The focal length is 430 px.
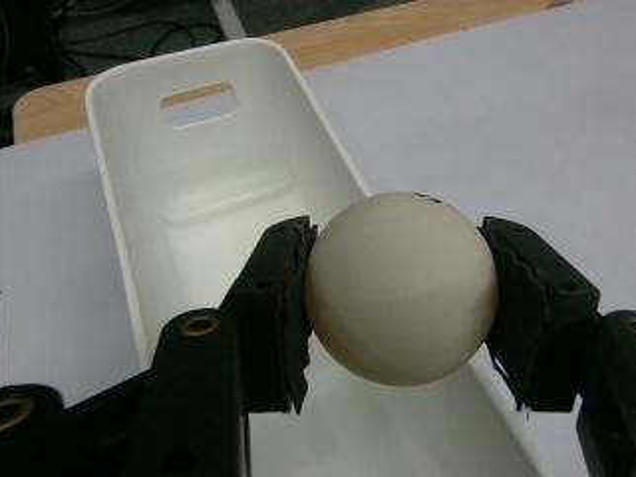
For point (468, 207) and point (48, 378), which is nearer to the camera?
point (48, 378)

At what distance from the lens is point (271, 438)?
0.209 m

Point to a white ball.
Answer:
[402, 287]

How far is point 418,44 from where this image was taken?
386 millimetres

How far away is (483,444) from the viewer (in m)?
0.145

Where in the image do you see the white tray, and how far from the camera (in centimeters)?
[183, 207], 28.5 centimeters

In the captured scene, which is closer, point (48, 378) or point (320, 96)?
point (48, 378)

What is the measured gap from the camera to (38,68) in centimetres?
142.7

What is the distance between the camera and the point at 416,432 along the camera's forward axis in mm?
202

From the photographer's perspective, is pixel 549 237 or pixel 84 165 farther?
pixel 84 165

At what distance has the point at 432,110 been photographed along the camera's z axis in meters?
0.337

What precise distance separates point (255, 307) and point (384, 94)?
0.311 m

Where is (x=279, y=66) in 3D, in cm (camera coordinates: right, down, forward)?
(-2.0, -9.1, 23.0)

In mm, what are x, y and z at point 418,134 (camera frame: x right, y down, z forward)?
(76, -79, 322)

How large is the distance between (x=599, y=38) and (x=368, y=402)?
15.79 inches

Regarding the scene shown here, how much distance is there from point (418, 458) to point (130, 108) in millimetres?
228

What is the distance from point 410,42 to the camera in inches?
16.76

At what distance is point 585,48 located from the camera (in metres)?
0.376

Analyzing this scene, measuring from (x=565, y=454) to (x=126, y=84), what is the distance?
28.3 centimetres
